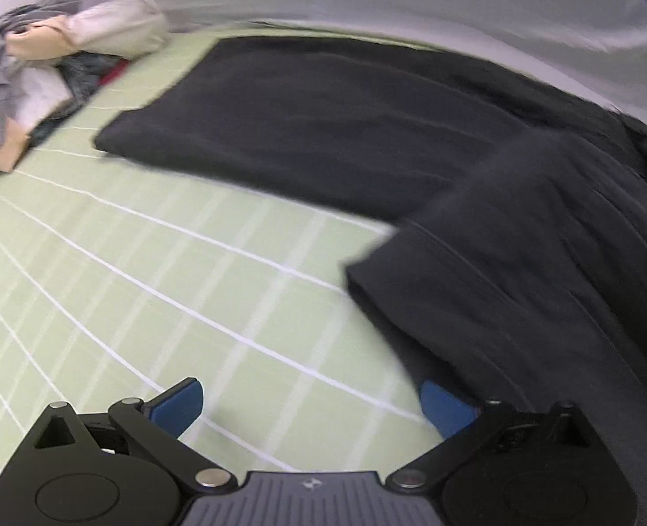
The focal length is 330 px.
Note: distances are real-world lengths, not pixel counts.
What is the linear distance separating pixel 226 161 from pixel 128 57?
44.7 cm

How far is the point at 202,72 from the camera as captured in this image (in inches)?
13.75

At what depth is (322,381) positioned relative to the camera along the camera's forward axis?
16.2cm

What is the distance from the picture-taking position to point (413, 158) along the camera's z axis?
0.789 feet

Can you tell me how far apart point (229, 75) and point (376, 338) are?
0.33 meters

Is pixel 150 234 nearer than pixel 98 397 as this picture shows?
No

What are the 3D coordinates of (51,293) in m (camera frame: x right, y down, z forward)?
(-0.219, 0.018, 0.202)

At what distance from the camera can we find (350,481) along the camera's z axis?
55mm

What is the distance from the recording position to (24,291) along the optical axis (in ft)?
0.68

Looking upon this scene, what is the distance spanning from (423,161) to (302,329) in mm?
156

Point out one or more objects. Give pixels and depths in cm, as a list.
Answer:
- green grid mat (133, 290): 19.8 cm

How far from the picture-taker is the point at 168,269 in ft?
0.67

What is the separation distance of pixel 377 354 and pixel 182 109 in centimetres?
30.6

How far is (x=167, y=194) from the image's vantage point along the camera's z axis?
24.4cm

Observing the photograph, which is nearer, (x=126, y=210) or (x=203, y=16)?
(x=126, y=210)

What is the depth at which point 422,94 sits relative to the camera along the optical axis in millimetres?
278

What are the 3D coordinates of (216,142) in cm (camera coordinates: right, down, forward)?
(-9.1, -10.5, 26.4)

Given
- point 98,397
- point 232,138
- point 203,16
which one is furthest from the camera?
point 203,16
